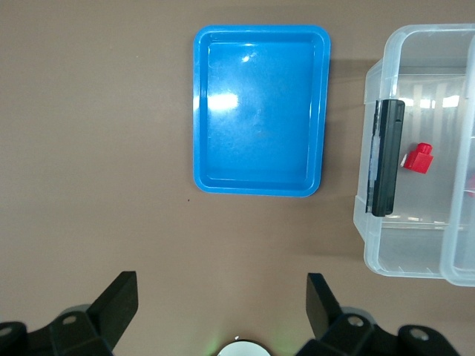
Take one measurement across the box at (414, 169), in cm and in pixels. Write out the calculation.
Physical span ≈ 37.7 cm
Edges: (414, 25), (414, 277)
Apparent span = 277 − 25 = 252 px
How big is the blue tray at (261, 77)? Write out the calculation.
Physical span ≈ 33.1 cm
Edges: (254, 193), (263, 25)
Apparent span = √((263 − 254)² + (193 − 25)²) = 168 px
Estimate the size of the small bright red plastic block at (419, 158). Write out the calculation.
Physical span ≈ 5.8 cm
Edges: (414, 171), (426, 143)
Apparent span = √((426 − 414)² + (171 − 143)²) = 30 px
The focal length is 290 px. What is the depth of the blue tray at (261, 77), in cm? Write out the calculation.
Depth = focal length × physical span ÷ apparent span = 290 × 33.1 ÷ 168 = 57.1 cm
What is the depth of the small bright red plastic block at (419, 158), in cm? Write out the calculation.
Depth = focal length × physical span ÷ apparent span = 290 × 5.8 ÷ 30 = 56.1 cm
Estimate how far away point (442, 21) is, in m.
0.54
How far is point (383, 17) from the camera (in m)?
0.55
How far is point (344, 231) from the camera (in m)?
0.64
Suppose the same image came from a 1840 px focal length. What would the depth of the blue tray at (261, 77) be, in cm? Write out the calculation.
Depth = focal length × physical span ÷ apparent span = 1840 × 33.1 ÷ 168 = 362.5 cm
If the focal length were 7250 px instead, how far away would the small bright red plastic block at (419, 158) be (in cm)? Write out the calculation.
Depth = focal length × physical span ÷ apparent span = 7250 × 5.8 ÷ 30 = 1401.7 cm
